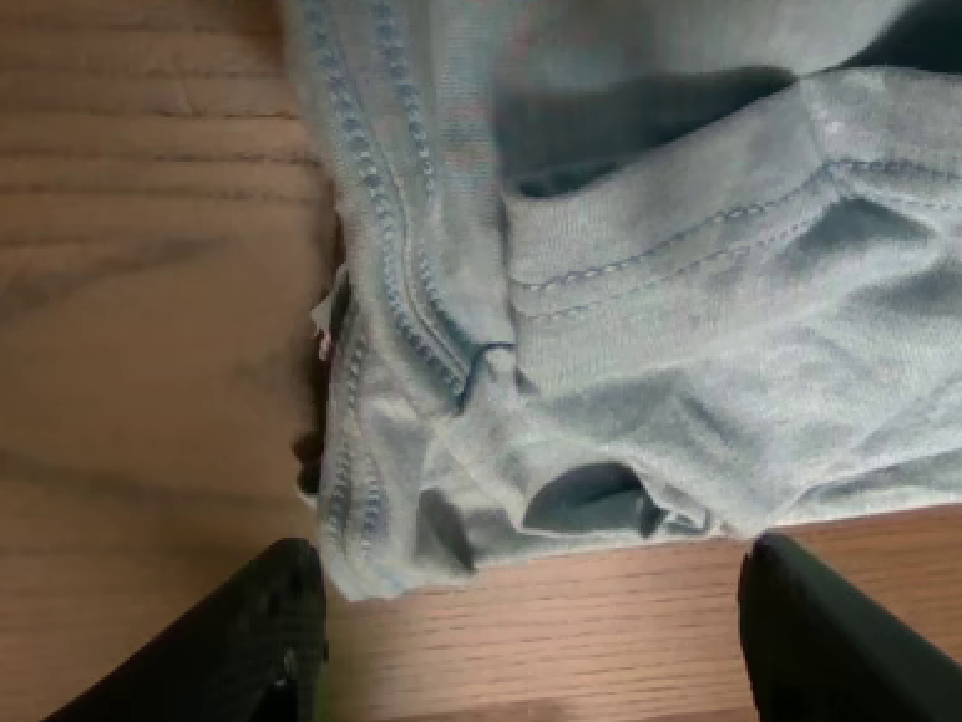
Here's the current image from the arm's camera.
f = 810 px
the garment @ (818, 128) side relative to gripper (left/right): right
measured depth of the garment (inches): 5.5
